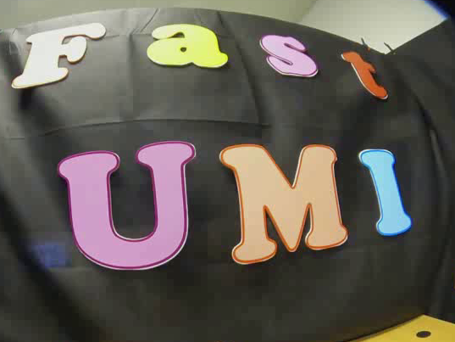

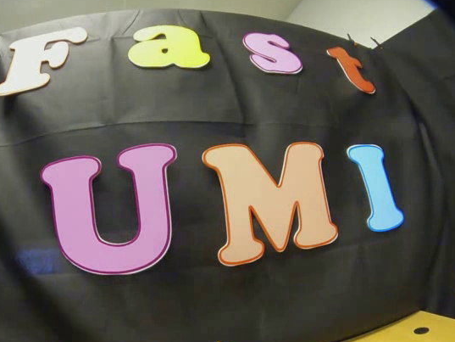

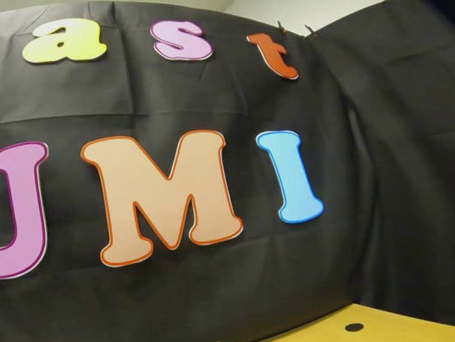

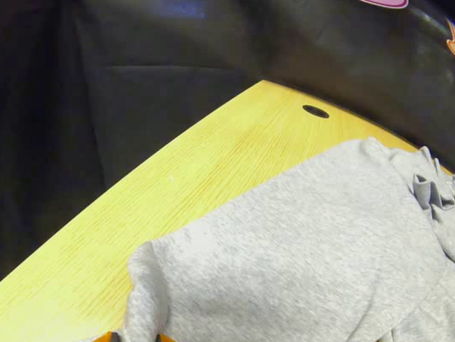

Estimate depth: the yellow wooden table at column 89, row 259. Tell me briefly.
Looks like 14.8 cm.
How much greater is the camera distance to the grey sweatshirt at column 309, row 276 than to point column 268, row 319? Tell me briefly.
About 3.2 cm.
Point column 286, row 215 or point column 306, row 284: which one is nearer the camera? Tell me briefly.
Closer: point column 306, row 284
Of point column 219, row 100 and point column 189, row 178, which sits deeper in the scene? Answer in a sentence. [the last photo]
Point column 219, row 100 is further.
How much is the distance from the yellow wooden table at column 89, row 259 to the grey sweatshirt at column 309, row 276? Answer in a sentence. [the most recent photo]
They're about 14.9 cm apart.
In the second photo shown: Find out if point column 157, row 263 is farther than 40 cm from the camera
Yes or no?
Yes.
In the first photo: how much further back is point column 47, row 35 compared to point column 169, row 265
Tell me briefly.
Something like 11.2 cm.
